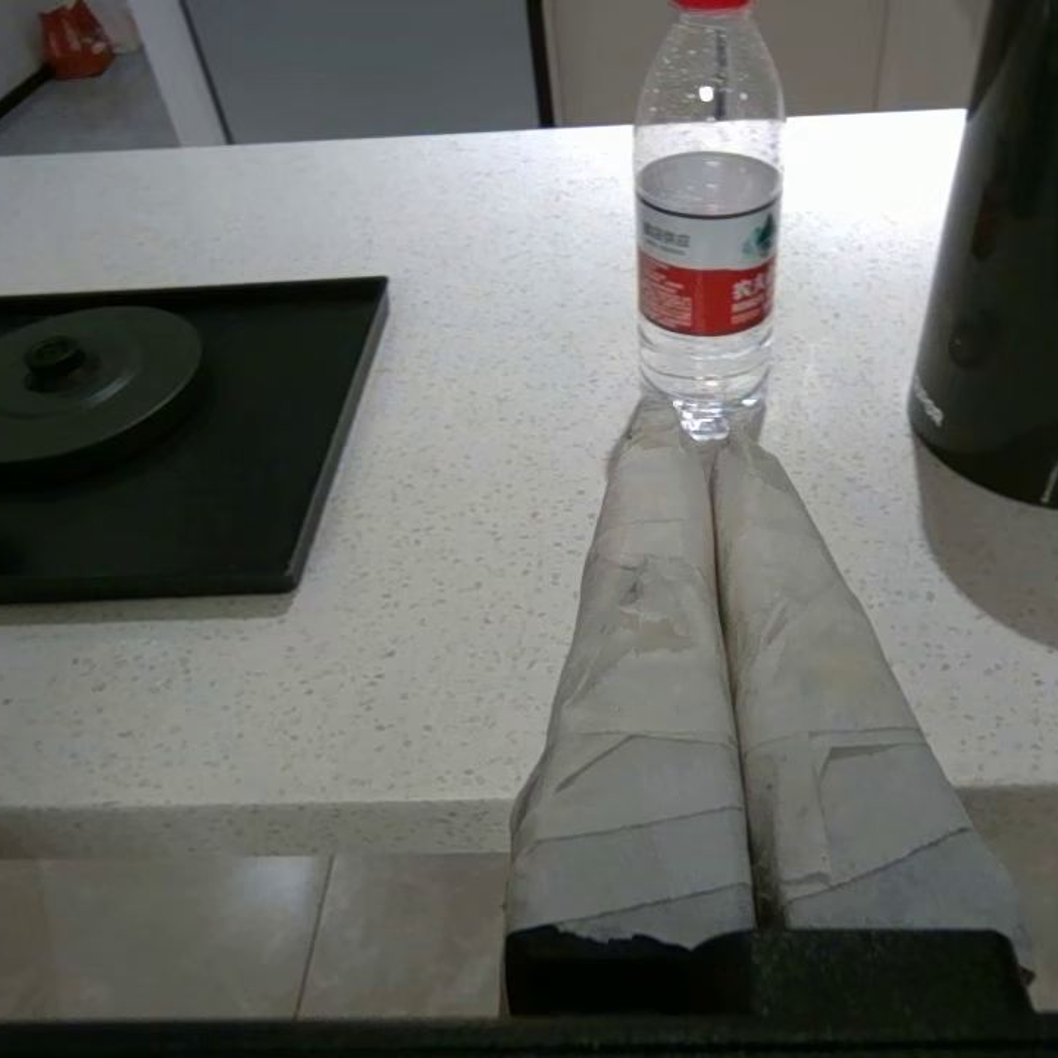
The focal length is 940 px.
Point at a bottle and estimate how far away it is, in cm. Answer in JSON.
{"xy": [709, 122], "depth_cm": 35.6}
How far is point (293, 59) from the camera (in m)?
1.737
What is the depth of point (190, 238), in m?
0.618
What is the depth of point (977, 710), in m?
0.340
